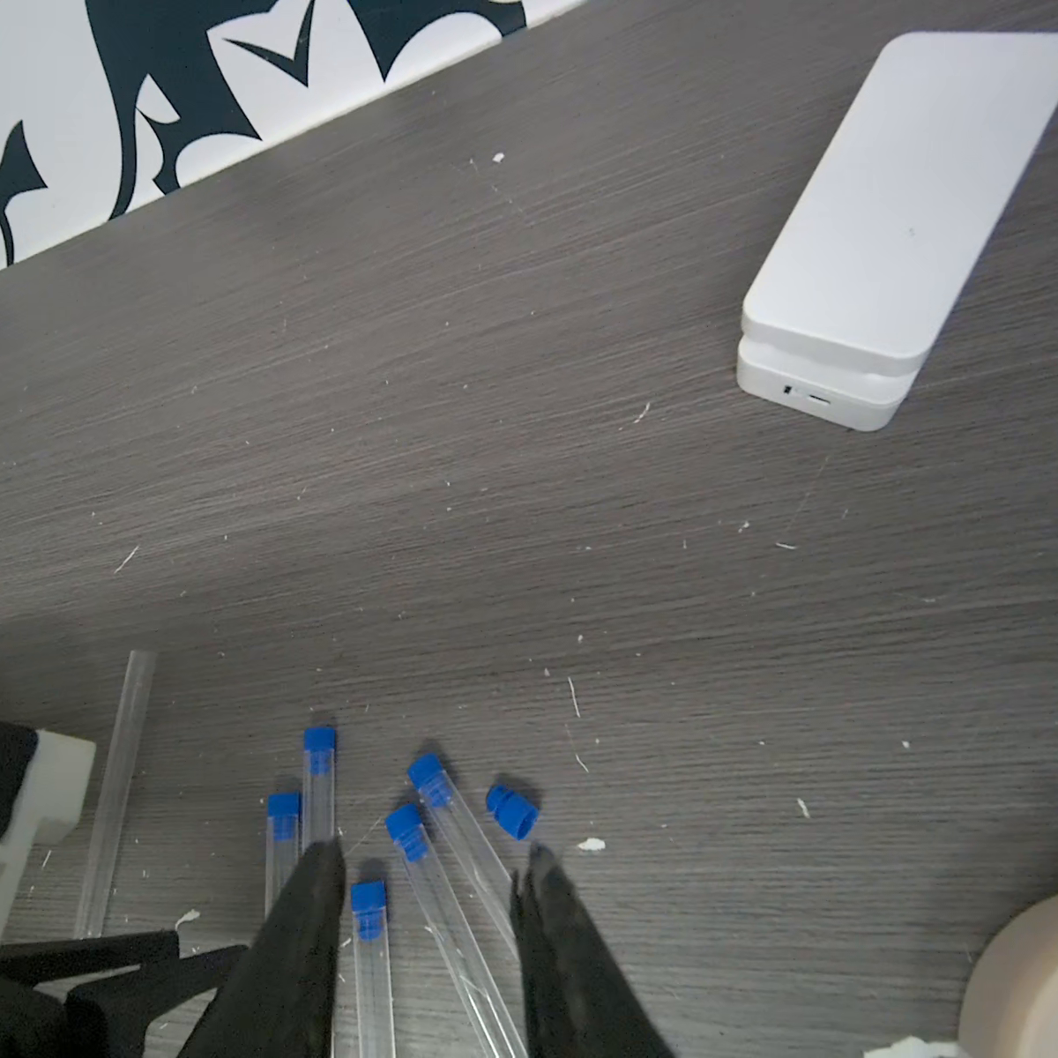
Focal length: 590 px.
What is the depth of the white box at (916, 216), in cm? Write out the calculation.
Real size: about 6.8 cm
Endpoints: (818, 165), (981, 251)
Size in the image = sqrt((981 - 818)^2 + (251 - 165)^2) = 184 px
Depth = focal length * real size / size in the image = 590 * 6.8 / 184 = 21.8 cm
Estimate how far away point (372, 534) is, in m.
0.34
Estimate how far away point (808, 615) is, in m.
0.24
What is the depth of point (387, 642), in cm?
31.4
